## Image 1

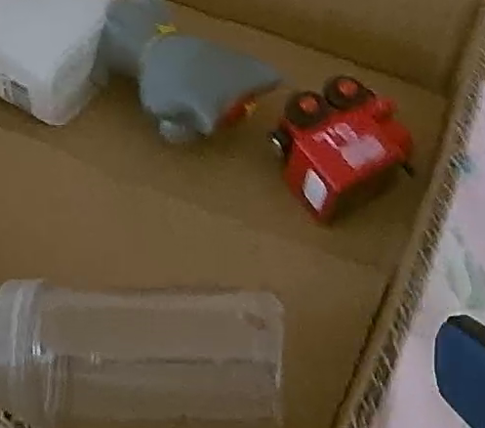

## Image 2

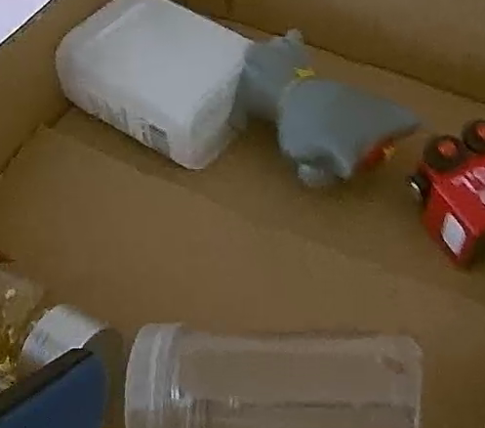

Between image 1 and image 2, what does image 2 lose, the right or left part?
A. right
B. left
A

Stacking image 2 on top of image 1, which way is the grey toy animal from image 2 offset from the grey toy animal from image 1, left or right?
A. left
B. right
B

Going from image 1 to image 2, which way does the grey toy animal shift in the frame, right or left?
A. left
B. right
B

